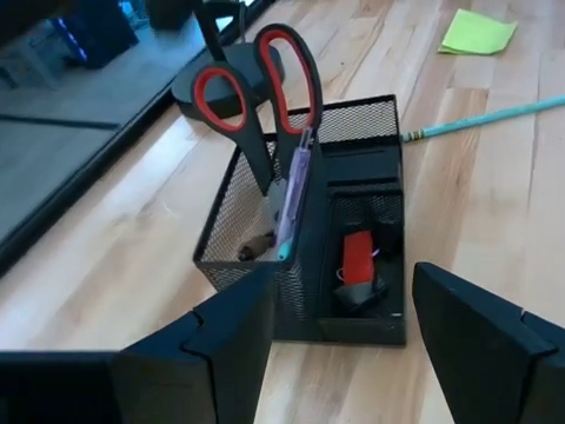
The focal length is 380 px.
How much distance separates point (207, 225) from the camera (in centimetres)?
21.0

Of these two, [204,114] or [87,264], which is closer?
[204,114]

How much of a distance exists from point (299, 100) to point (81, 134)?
2.27 m

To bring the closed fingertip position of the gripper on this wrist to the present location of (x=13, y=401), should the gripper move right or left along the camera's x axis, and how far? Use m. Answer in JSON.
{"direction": "left", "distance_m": 0.044}

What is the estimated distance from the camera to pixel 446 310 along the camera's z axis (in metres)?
0.08

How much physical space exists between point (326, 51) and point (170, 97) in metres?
0.23

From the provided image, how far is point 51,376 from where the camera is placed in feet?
0.12

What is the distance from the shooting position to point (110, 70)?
2.97 m

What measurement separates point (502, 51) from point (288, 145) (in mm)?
342

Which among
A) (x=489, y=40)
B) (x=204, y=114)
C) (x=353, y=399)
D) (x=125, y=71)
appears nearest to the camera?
(x=353, y=399)

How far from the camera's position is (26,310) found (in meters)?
0.35

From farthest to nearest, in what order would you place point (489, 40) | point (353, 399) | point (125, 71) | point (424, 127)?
point (125, 71) → point (489, 40) → point (424, 127) → point (353, 399)

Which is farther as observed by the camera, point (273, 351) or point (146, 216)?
point (146, 216)

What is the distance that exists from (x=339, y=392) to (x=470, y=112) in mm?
294

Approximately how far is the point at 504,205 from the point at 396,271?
4.08 inches

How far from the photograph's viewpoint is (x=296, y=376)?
0.24 m

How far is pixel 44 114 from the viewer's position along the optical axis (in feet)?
8.90

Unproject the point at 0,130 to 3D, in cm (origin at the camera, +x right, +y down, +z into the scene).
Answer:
(-189.9, -55.2, 270.9)

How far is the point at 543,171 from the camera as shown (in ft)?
0.96

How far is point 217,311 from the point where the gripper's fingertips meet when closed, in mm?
45

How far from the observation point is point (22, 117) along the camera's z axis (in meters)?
2.78

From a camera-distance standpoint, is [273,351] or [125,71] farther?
[125,71]

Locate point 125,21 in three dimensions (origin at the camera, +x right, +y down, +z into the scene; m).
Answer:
(-1.229, -1.494, 3.086)

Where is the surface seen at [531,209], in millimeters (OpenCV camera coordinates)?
(189, -2, 274)

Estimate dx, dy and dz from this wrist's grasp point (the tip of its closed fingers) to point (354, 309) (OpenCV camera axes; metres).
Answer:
(0.030, 0.045, 0.145)

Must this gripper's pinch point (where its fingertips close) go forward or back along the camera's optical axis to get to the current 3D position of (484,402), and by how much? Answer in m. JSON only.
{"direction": "back", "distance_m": 0.041}

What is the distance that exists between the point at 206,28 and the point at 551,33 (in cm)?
41.0
